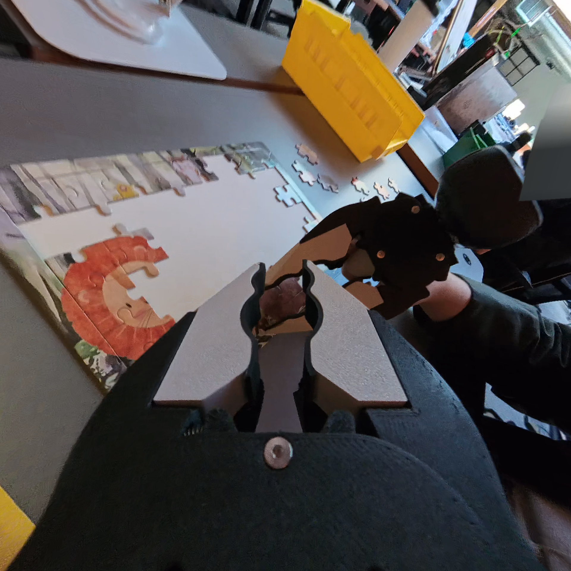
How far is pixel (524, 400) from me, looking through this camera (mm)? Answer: The camera is 314 mm from pixel (524, 400).
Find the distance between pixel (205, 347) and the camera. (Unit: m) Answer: Its depth is about 0.079 m.
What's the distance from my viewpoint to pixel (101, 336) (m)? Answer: Its depth is about 0.155 m.
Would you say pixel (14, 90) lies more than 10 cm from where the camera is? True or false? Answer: true
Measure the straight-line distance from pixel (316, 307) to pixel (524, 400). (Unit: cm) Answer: Around 39.7 cm, point to point.
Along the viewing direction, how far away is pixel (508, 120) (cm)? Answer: 350.5 cm, roughly.
